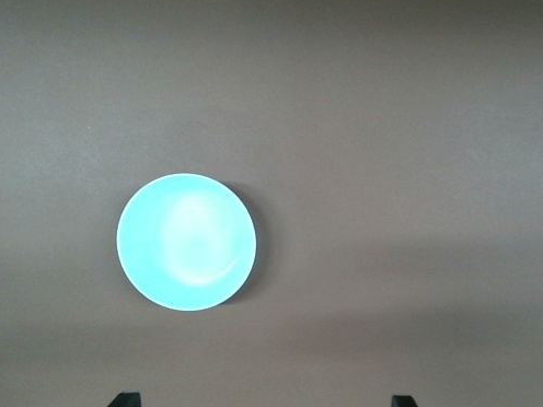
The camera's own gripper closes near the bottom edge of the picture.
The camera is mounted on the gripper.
**With depth held fixed, what translation aligns the gripper with the light blue bowl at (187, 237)? (in inches)**
Left: 3.6 inches, up: 1.7 inches.

**What's the distance from my viewpoint to the light blue bowl? (in inches)**
15.8 inches.

